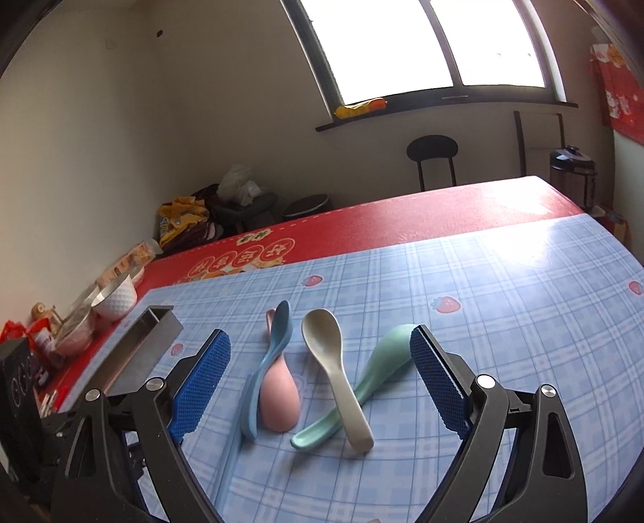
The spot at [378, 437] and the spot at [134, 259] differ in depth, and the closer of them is the spot at [378, 437].
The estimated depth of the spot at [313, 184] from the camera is 123.1 cm.
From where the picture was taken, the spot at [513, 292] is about 19.3 cm away.
